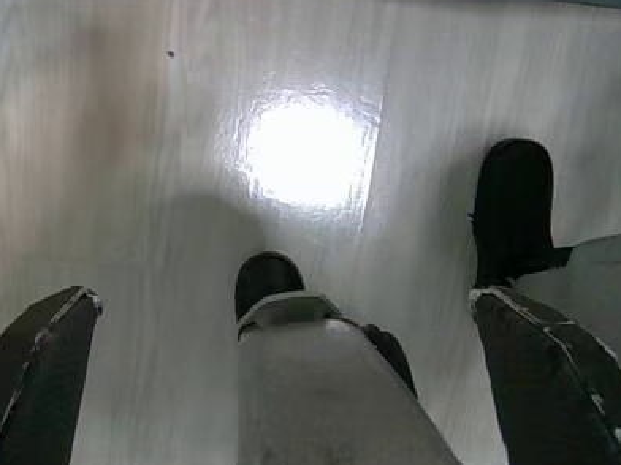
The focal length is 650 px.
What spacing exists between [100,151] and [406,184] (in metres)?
0.290

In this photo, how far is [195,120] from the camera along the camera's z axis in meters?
0.586

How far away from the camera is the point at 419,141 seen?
24.22 inches

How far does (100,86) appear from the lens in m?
0.566

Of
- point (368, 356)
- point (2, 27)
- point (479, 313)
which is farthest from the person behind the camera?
point (2, 27)

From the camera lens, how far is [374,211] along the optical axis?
2.044 feet

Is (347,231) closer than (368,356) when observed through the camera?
No

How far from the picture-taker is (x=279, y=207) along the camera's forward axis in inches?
24.06

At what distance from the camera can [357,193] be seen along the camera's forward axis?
2.027 ft

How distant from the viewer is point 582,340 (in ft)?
0.300

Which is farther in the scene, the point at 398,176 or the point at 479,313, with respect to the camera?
the point at 398,176

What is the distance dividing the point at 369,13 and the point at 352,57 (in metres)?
0.042

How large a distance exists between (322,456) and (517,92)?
0.517 metres

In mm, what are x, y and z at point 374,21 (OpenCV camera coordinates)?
(57, -192, 584)

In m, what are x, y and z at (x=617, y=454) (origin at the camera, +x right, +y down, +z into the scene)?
(0.035, 0.025, 0.077)

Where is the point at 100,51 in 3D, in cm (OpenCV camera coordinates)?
(-19.1, -16.5, 56.1)

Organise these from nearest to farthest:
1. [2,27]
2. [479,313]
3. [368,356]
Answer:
[479,313]
[368,356]
[2,27]

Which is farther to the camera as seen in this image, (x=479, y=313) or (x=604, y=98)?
(x=604, y=98)

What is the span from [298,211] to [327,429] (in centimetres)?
43.3

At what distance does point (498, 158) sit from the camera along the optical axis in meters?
0.613

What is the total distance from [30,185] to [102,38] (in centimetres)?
15.2

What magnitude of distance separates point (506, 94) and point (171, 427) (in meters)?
0.457

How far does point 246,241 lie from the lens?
613mm
